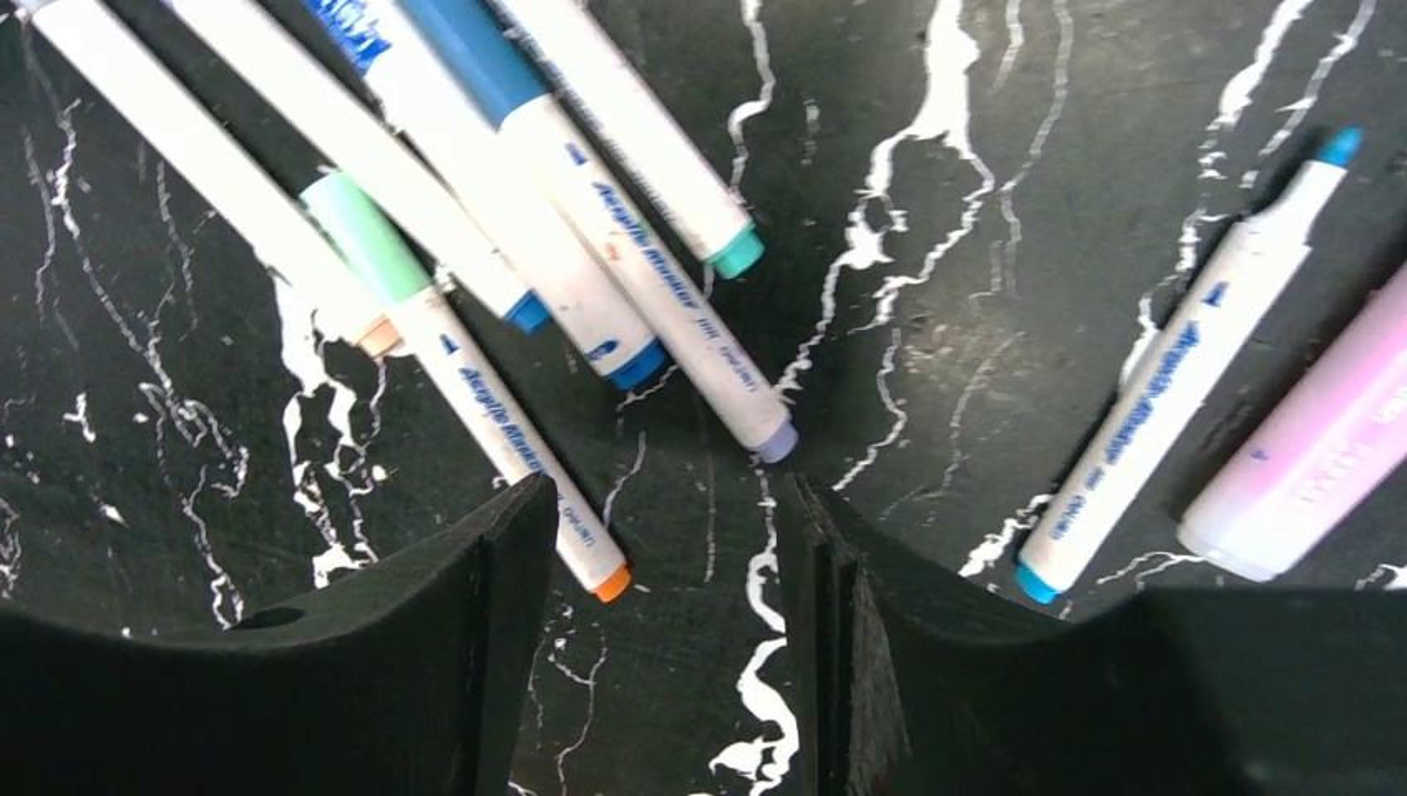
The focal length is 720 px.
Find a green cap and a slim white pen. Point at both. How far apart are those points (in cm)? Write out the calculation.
Green cap: at (389, 269), depth ≈ 16.4 cm
Slim white pen: at (266, 57), depth ≈ 14.5 cm
Difference across the image ≈ 4.4 cm
Depth difference = 16.4 − 14.5 = 1.9 cm
Straight-line distance = √(difference across the image² + depth difference²) = √(4.4² + 1.9²) = 4.8 cm
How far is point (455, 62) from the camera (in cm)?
13.7
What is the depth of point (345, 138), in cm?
15.1
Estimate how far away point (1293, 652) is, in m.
0.032
